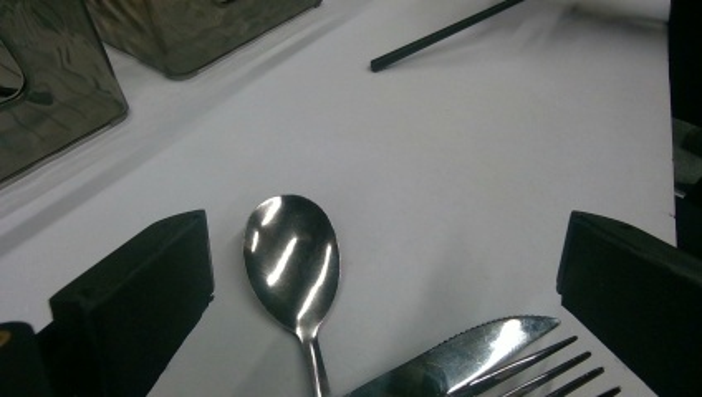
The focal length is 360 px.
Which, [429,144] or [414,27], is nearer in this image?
[429,144]

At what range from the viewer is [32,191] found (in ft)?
0.488

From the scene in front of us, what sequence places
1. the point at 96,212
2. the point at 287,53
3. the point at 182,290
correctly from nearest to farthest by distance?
the point at 182,290, the point at 96,212, the point at 287,53

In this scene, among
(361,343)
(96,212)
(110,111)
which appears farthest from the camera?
(110,111)

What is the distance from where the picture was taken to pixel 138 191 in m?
0.155

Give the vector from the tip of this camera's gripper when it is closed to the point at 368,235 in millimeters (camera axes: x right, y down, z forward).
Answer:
(-2, 8, 41)

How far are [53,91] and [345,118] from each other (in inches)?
5.17

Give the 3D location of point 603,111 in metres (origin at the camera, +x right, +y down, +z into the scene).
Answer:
(0.169, -0.058, 0.239)

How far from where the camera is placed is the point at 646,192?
19.3cm

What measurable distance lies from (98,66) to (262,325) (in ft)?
0.444

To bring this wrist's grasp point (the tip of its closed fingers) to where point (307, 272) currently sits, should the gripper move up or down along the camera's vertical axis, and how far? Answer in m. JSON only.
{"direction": "down", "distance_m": 0.019}

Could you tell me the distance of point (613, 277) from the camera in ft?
0.207

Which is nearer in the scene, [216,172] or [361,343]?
[361,343]

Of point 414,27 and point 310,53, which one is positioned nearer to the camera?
point 310,53

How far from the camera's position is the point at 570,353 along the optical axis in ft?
0.430

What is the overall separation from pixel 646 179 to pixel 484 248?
121 mm

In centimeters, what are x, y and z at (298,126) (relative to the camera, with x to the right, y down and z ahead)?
(-2.8, -3.9, 19.3)

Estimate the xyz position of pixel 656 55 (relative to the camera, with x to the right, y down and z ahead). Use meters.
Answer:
(0.258, -0.121, 0.301)

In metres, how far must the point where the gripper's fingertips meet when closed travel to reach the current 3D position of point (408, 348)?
0.048

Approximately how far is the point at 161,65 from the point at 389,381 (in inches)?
7.83

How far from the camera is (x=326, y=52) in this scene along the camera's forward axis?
0.800 feet

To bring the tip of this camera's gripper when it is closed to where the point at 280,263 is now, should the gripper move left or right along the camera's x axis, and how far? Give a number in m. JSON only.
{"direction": "left", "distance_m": 0.035}

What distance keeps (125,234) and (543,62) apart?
296mm

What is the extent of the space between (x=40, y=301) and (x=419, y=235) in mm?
142

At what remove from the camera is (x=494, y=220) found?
0.551ft

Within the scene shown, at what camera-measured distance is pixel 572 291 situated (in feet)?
0.234

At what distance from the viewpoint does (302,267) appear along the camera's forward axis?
0.433 ft
